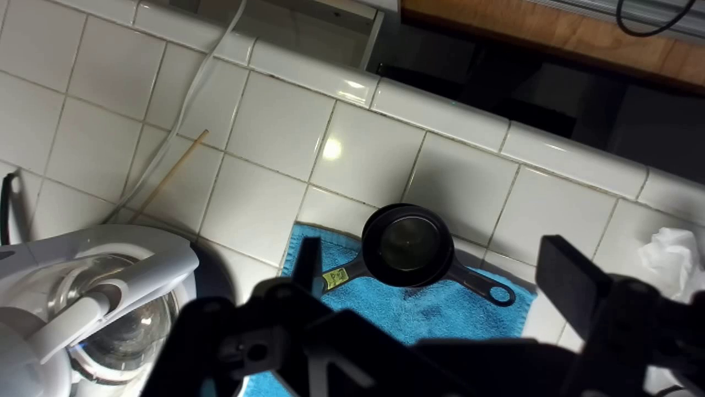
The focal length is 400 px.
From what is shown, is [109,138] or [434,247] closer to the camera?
[434,247]

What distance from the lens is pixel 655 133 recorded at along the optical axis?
72.8 cm

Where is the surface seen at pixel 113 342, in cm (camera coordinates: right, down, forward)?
(-28.2, 16.4, 47.0)

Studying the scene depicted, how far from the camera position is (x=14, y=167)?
546 mm

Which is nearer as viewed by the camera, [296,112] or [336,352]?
[336,352]

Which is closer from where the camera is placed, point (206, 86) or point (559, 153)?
point (559, 153)

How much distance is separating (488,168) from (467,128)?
5.1cm

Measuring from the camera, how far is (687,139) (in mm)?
714

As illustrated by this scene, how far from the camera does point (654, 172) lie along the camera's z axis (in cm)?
43.7

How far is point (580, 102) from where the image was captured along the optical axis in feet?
2.954

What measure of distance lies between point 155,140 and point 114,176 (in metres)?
0.075

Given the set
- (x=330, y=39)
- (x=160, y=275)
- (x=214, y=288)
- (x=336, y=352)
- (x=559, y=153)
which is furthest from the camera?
(x=330, y=39)

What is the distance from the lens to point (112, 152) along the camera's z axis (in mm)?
523

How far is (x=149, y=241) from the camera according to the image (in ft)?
1.533

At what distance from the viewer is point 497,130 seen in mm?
452

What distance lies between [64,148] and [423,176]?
469mm

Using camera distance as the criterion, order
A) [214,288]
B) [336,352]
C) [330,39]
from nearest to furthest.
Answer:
[336,352]
[214,288]
[330,39]

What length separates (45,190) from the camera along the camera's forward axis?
54.1 cm

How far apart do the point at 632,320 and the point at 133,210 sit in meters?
0.556

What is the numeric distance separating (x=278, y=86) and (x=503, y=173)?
0.921 ft

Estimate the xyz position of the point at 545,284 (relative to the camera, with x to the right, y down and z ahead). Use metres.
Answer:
(0.072, 0.032, 0.153)

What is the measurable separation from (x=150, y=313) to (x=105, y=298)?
16.0cm

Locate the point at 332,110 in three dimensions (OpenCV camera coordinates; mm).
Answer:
(-28, -107, 478)
